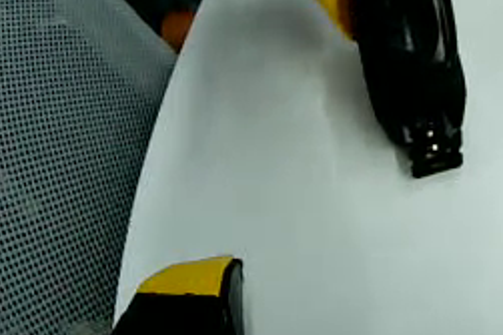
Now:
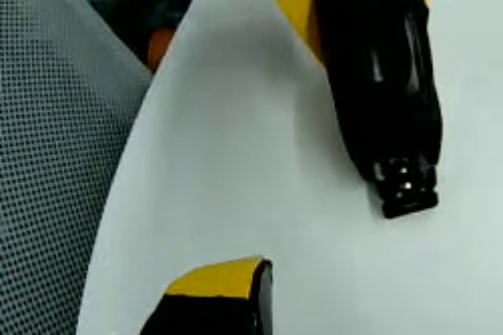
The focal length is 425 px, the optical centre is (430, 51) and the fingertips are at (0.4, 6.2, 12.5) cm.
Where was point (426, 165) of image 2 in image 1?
[451, 129]
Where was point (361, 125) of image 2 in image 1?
[390, 92]
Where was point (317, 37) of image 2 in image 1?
[347, 11]
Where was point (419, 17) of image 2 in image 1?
out of view
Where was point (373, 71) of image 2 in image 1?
[405, 41]
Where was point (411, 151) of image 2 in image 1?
[437, 116]
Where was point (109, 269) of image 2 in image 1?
[143, 244]
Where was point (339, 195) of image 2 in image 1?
[369, 159]
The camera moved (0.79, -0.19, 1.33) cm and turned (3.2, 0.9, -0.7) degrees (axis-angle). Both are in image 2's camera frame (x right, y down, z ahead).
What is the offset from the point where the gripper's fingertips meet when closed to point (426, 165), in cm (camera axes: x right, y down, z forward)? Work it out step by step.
Match in image 1: (451, 129)
Lens distortion: small
With the camera's turn undone = (451, 129) rotated by (-3.2, -0.9, 0.7) degrees = (443, 154)
Parallax in x = 443 − 426 = 17 px
Pixels from centre = 443 − 430 = 13 px
Depth = (focal length × move right − pixels from centre × move ahead) ÷ parallax = (425 × 0.79 − 13 × 1.33) ÷ 17 = (335.75 − 17.29) ÷ 17 = 318.46 ÷ 17 = 18.7 cm
Right of the camera ≈ -0.2 cm
Down from the camera ≈ 5.2 cm
From the fingertips = (right, down, depth) − fingertips = (-0.2, 5.2, 18.7) − (0.4, 6.2, 12.5) = (-0.6, -1.0, 6.2) cm
Between the fingers? no
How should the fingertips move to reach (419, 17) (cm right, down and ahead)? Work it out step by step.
Match in image 1: out of view, so can't triangulate
Estimated depth ≈ 17.9 cm
Right of the camera = (x − centre x) × depth ÷ focal length = (419 − 430) × 17.9 ÷ 425 = -0.5 cm
Down from the camera = (y − centre y) × depth ÷ focal length = (17 − 51) × 17.9 ÷ 425 = -1.4 cm
From the fingertips = (right, down, depth) − fingertips = (-0.5, -1.4, 17.9) − (0.4, 6.2, 12.5) = (-0.9, -7.6, 5.4) cm
Between the fingers? no
